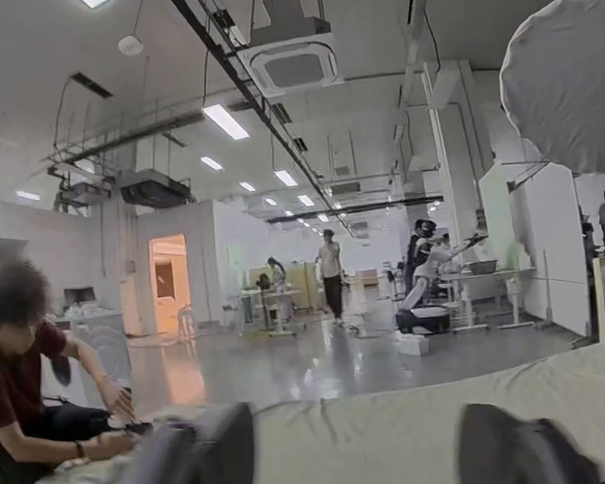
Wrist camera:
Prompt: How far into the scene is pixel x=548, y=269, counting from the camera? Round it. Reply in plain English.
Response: From where the picture was taken, pixel x=548, y=269 is about 3.0 metres away.

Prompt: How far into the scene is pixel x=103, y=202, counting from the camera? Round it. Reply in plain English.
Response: From where the picture was taken, pixel x=103, y=202 is about 7.2 metres away.

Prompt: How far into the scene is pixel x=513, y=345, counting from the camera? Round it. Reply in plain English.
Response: From where the picture was taken, pixel x=513, y=345 is about 2.8 metres away.

